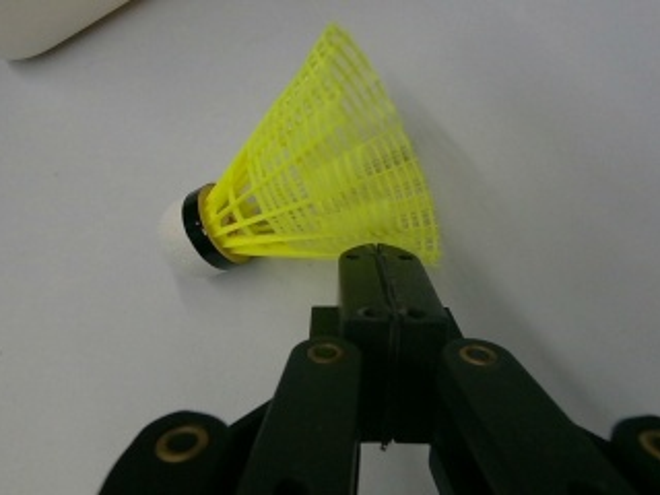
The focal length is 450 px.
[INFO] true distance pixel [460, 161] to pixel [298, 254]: 0.065 m
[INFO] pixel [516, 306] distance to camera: 0.124 m
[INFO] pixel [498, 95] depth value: 0.151 m
